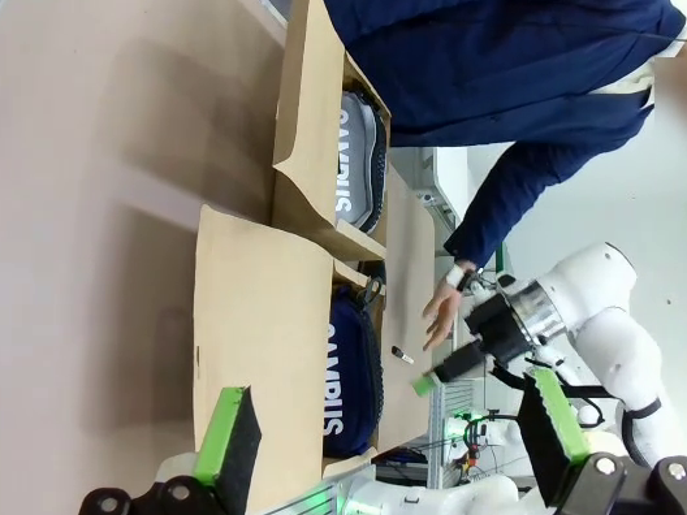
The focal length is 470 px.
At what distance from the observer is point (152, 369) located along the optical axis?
0.376 meters

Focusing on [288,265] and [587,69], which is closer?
[288,265]

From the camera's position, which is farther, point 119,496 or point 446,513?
point 446,513

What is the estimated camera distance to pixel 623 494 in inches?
3.16

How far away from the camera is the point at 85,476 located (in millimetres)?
295

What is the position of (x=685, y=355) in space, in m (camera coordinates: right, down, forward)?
(2.695, 0.766, 2.990)

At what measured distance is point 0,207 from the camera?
0.255m

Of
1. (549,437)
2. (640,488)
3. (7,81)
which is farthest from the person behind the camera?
(7,81)

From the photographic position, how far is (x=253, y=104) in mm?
531

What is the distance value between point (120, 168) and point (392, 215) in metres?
0.682

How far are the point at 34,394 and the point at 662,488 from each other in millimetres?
346

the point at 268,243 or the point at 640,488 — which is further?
the point at 268,243

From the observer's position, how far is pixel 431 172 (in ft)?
4.791

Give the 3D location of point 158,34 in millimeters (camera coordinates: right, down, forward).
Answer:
(-176, -210, 388)

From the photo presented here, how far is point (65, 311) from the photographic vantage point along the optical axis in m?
0.302

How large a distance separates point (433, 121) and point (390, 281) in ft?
1.072

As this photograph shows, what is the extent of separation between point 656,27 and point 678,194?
139.70 inches

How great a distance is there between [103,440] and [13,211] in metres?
0.185

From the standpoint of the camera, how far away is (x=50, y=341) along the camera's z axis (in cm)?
28.6

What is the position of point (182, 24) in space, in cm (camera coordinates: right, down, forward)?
(-16.3, -23.4, 41.7)

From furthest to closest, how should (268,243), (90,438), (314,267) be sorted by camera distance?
1. (314,267)
2. (268,243)
3. (90,438)

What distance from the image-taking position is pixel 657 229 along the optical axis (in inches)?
132.22

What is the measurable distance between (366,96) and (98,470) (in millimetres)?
603
